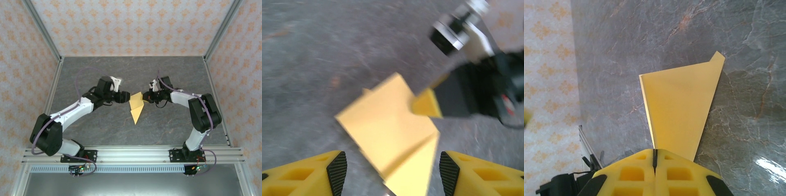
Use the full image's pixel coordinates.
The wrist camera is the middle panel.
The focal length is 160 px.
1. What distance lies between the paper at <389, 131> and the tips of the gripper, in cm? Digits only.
11
